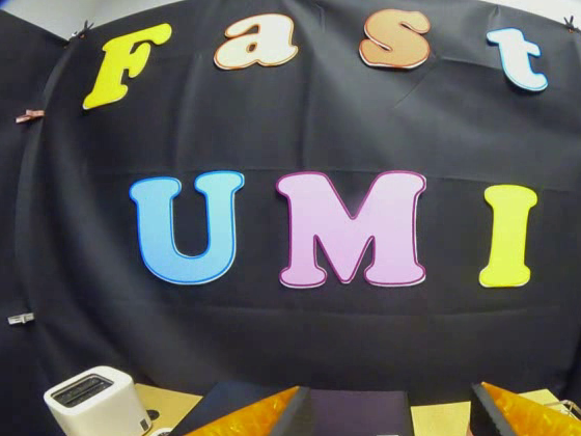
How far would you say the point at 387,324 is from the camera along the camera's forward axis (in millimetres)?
816

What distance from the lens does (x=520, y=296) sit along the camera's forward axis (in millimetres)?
761

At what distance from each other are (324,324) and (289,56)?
849 mm

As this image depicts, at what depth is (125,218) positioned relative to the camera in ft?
3.07

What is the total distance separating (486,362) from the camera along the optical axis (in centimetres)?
76.9

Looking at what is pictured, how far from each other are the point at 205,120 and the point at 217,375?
81.3 cm

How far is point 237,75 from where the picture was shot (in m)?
0.89

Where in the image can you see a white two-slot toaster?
[97, 409]

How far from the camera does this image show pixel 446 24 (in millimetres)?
803

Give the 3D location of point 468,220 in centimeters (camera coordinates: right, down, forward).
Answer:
(45.3, 0.0, 79.0)

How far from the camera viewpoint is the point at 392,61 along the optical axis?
2.731ft

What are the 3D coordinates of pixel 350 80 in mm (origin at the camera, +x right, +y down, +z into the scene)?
(133, -424, 837)

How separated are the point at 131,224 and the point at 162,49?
25.23 inches

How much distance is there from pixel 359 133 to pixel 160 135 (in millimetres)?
566

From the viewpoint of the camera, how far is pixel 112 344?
896 millimetres
